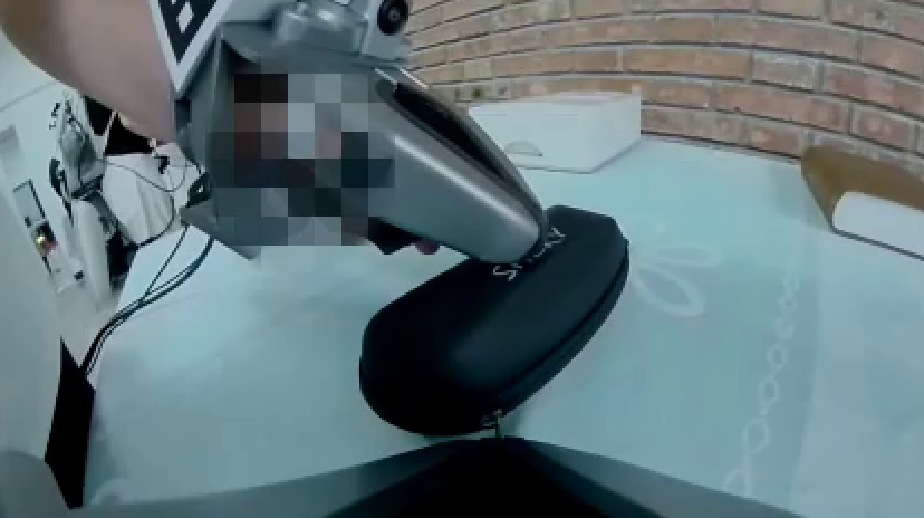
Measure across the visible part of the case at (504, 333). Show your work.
True size ≈ 5.8 cm
Edge pixels: (463, 264), (537, 388)
Size in pixels = √((537 - 463)² + (388 - 264)²) = 144 px
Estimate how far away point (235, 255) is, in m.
0.32
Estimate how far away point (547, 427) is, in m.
0.13
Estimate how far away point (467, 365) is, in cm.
10.8
